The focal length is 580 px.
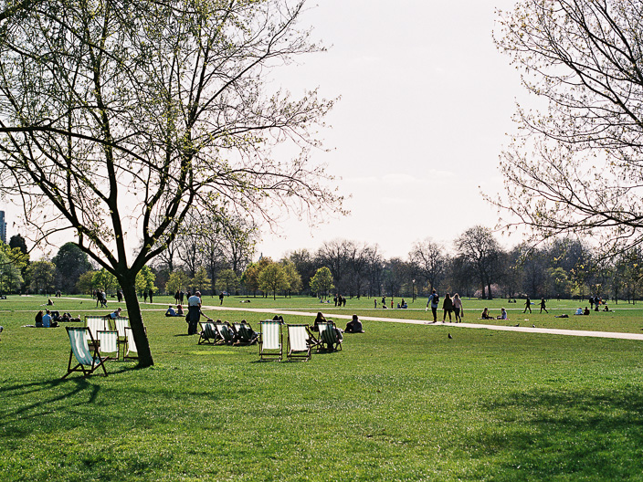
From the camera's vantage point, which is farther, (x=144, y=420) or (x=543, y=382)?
(x=543, y=382)

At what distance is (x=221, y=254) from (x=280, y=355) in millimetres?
3301

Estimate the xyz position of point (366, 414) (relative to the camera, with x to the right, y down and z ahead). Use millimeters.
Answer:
(650, 2511, 8427)

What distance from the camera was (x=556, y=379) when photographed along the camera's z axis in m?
11.8

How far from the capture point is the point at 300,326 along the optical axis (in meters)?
16.1

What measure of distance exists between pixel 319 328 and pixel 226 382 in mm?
7354

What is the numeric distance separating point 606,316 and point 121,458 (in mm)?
43923

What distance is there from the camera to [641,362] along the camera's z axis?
15274 mm

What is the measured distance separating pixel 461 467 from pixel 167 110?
267 inches

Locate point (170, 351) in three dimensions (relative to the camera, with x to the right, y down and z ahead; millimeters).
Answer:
(-4668, 3426, 17865)

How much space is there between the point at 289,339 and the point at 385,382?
469 cm

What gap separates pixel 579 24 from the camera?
11689 millimetres

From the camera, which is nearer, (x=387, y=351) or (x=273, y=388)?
(x=273, y=388)

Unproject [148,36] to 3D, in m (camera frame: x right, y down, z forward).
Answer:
(-2.56, -3.02, 8.56)

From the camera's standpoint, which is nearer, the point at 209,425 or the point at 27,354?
the point at 209,425

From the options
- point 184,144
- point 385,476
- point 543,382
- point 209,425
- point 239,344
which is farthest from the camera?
point 239,344

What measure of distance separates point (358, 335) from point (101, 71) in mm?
16392

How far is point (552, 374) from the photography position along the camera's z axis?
12.5m

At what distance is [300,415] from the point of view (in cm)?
842

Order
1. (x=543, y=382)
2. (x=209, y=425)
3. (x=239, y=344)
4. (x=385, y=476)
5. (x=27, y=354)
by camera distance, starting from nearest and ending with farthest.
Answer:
1. (x=385, y=476)
2. (x=209, y=425)
3. (x=543, y=382)
4. (x=27, y=354)
5. (x=239, y=344)

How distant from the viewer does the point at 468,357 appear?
16350 millimetres

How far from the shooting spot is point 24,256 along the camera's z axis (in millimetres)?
10753

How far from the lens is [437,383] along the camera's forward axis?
36.7 feet
